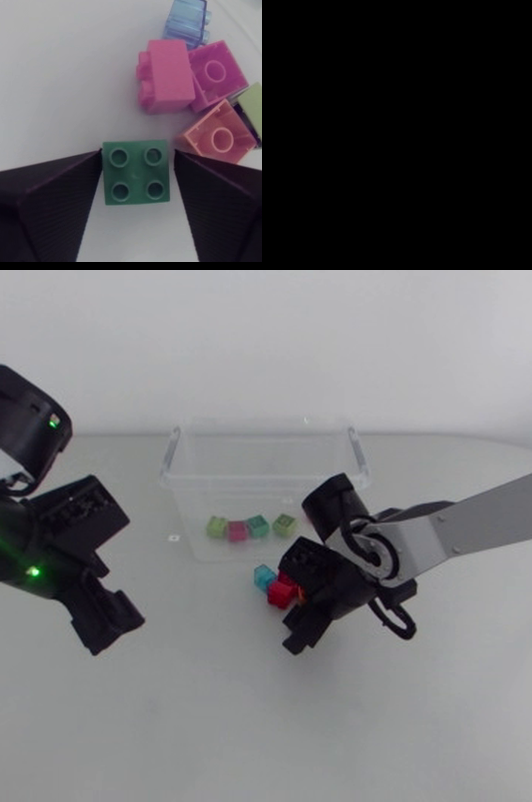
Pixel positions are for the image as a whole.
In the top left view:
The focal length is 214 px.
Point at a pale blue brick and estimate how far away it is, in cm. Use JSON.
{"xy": [186, 17], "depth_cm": 11.3}
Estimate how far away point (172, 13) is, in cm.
11.4
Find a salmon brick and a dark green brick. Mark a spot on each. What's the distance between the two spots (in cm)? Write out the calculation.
Salmon brick: at (217, 133), depth ≈ 10.7 cm
Dark green brick: at (135, 173), depth ≈ 9.6 cm
Difference in the image plane ≈ 4.6 cm
Depth difference = 10.7 - 9.6 = 1.1 cm
Straight-line distance = √(difference in the image plane² + depth difference²) = √(4.6² + 1.1²) = 4.7 cm
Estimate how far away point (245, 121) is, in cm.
10.4
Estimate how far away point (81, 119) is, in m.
0.120
